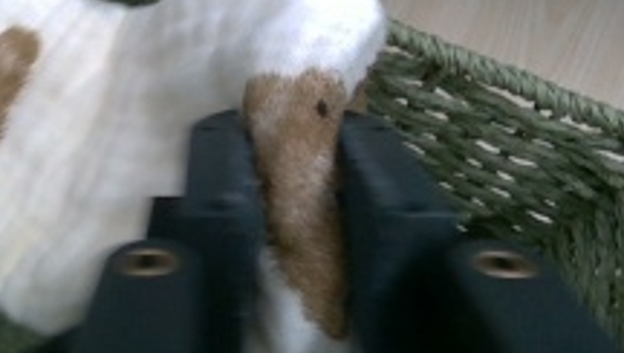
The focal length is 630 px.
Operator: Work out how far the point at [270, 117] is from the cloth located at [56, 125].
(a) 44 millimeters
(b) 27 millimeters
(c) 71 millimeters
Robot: c
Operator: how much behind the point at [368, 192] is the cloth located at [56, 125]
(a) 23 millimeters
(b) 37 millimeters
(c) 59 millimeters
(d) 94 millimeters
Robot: c
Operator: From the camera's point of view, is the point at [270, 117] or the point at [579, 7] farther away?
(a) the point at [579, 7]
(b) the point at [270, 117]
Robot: a
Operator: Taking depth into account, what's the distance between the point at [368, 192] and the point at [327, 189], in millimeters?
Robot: 12 millimeters.
